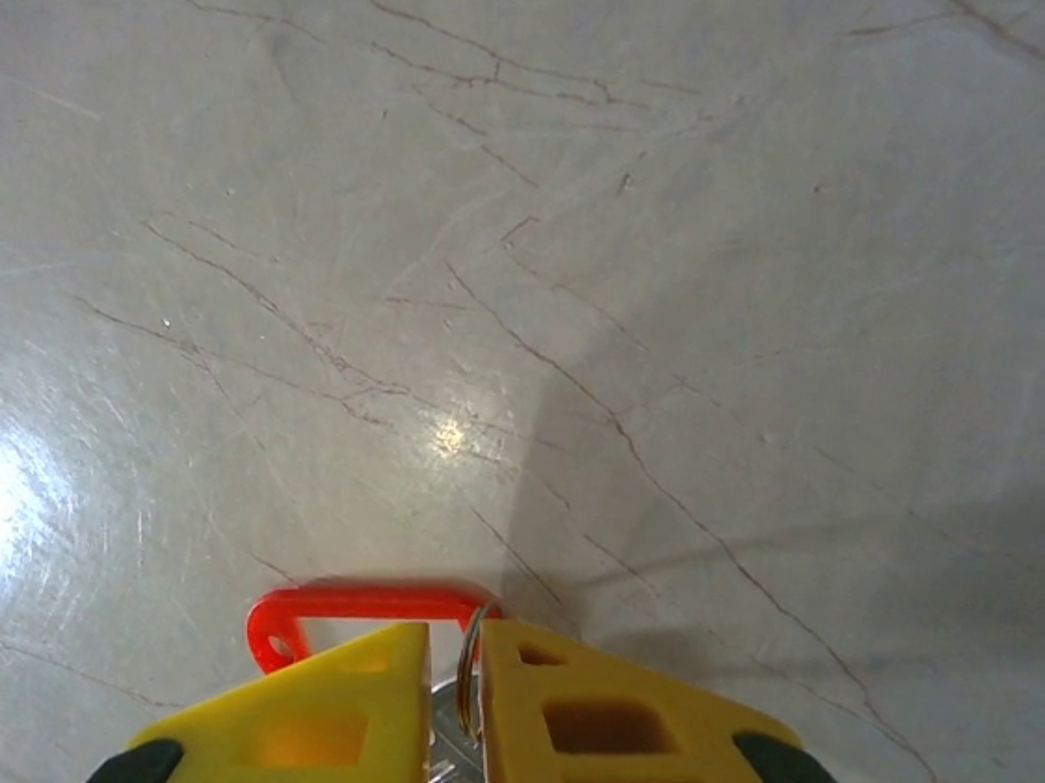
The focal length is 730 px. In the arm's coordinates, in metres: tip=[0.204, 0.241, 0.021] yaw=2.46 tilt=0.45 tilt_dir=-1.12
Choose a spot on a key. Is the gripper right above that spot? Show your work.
Key: at (447, 757)
Where the gripper would land: (487, 613)
Gap right in the image ≈ -0.006 m
Gap up in the image ≈ -0.027 m
Image right, in the arm's axes = (cos(yaw), sin(yaw)) = (cos(2.46), sin(2.46)) = (-0.777, 0.630)
Image up, in the arm's axes = (-sin(yaw), cos(yaw)) = (-0.630, -0.777)
Move = gap right * image right + gap up * image up = -0.006 * (-0.777, 0.630) + (-0.027) * (-0.630, -0.777) = (0.022, 0.017) m
Target = tip + move = (0.204, 0.241) + (0.022, 0.017) = (0.226, 0.258) m
Distance to move = sqrt(0.022^2 + 0.017^2) = 0.028 m
Lined up (within 0.02 m)? 0.028 >= 0.02, so no
